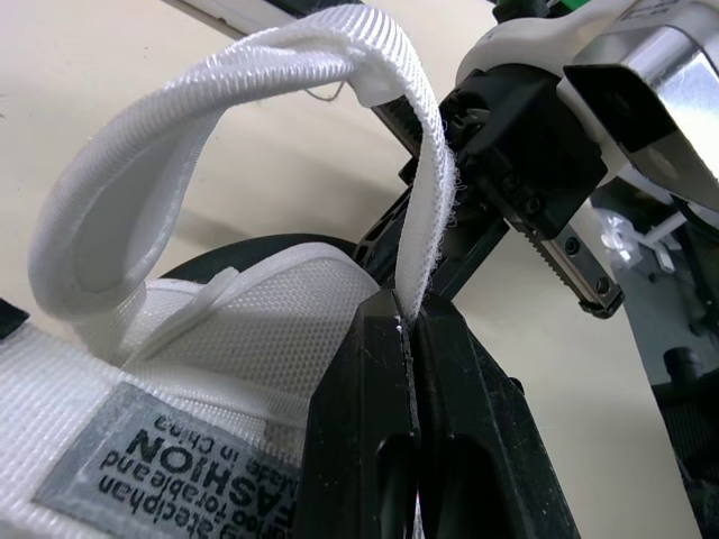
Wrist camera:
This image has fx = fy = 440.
(1) how much behind the point at 425,298 is the point at 599,308
[A] 0.116 m [B] 0.058 m [C] 0.229 m [D] 0.456 m
Solution: [B] 0.058 m
(2) i need the depth for the point at 389,33
[A] 0.069 m [B] 0.141 m
Solution: [A] 0.069 m
(3) the depth at the point at 283,138?
[A] 0.228 m [B] 0.474 m
Solution: [A] 0.228 m
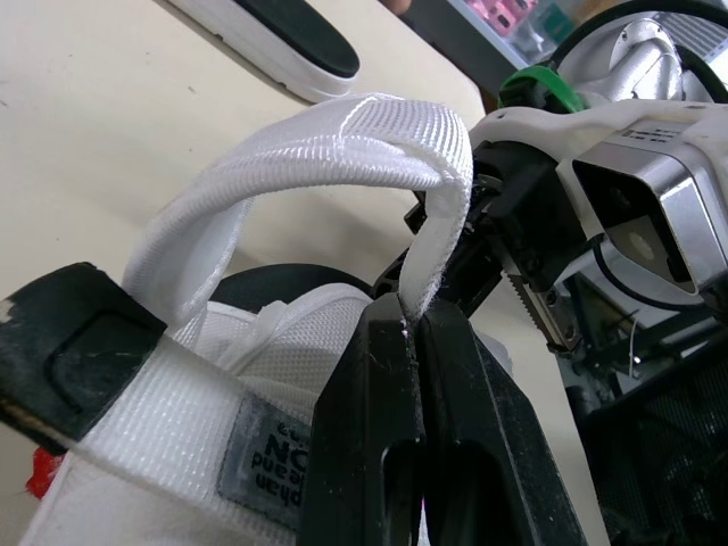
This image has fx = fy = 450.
(4) how much behind the point at 655,92 is the point at 353,253
[A] 0.037 m [B] 0.024 m [C] 0.090 m [D] 0.058 m
Solution: [D] 0.058 m
(5) i need the depth for the point at 9,278
[A] 0.081 m [B] 0.129 m
Solution: [B] 0.129 m
(6) the depth at the point at 628,127?
[A] 0.060 m [B] 0.129 m [C] 0.278 m
Solution: [B] 0.129 m
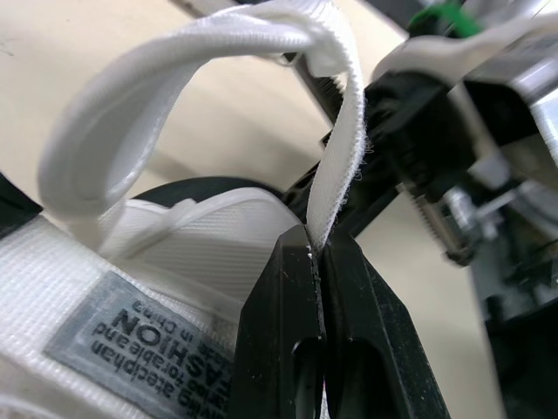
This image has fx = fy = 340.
(7) i need the depth for the point at 320,395
[A] 0.028 m [B] 0.061 m [C] 0.006 m [D] 0.013 m
Solution: [B] 0.061 m
(8) the depth at the point at 216,295?
[A] 0.371 m [B] 0.095 m [C] 0.188 m
Solution: [B] 0.095 m
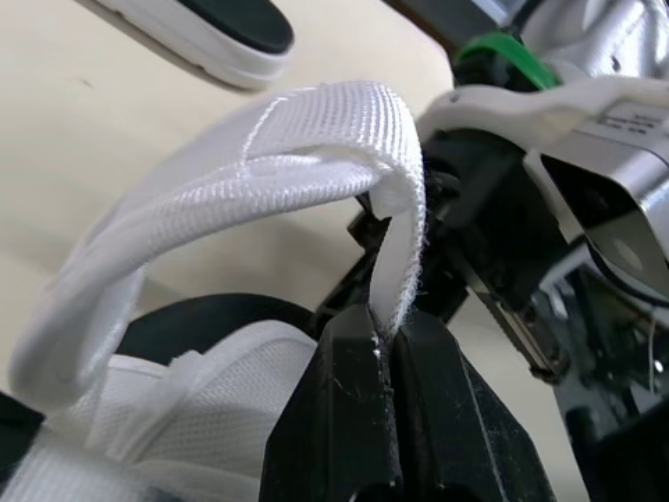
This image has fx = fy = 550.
(9) i need the depth for the point at 189,420
[A] 0.065 m [B] 0.091 m
Solution: [B] 0.091 m
(10) the depth at the point at 269,60?
[A] 0.112 m [B] 0.301 m [C] 0.183 m
Solution: [B] 0.301 m
